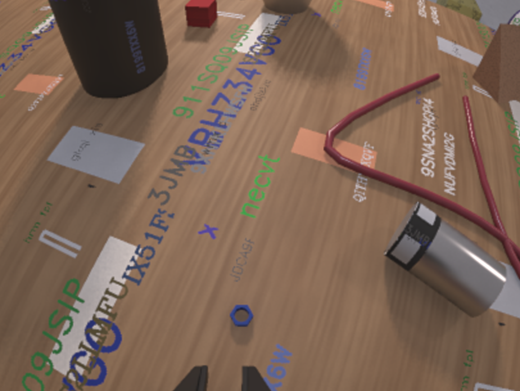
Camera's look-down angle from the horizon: 57°
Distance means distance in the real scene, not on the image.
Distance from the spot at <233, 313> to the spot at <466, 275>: 11 centimetres
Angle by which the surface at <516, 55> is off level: 60°
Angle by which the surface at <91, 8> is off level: 90°
